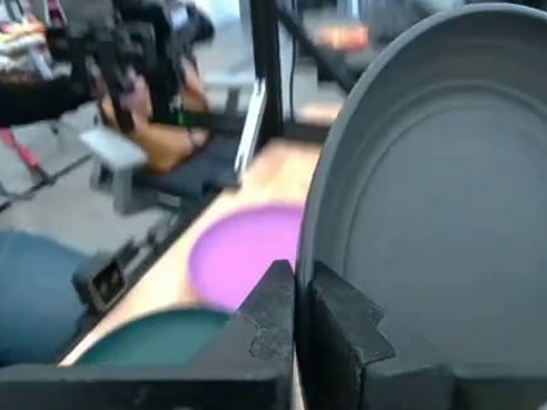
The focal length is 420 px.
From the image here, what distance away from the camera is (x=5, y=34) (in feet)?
8.200

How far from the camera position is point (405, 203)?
5.51 inches

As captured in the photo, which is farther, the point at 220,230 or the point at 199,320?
the point at 220,230

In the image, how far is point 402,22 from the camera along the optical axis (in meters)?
1.094

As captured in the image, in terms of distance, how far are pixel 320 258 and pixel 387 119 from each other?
52mm

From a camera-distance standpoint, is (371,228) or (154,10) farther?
(154,10)

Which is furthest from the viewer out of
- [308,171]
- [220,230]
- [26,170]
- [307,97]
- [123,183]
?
[26,170]

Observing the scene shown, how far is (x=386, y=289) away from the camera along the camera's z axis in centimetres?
13.5

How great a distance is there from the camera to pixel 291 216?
21.72 inches

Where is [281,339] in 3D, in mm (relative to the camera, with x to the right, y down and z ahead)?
(1, 21, 65)

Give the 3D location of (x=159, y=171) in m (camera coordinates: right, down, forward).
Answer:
(-0.345, -0.102, 1.257)

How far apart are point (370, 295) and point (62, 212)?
7.651 feet

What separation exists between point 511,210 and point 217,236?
16.18 inches

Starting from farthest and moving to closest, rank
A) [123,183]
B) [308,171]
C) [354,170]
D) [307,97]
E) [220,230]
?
[123,183]
[307,97]
[308,171]
[220,230]
[354,170]

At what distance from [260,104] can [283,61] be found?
81 mm

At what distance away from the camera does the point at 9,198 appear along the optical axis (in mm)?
2316

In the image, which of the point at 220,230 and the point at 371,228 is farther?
the point at 220,230

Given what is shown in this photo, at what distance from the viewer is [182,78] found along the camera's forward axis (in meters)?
0.829

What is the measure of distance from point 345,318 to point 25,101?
793mm

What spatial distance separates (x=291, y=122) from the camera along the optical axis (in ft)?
2.609

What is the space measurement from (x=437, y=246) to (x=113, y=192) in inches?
47.53

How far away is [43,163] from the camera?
2660mm

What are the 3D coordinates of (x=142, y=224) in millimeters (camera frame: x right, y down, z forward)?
(-637, 95, 2019)
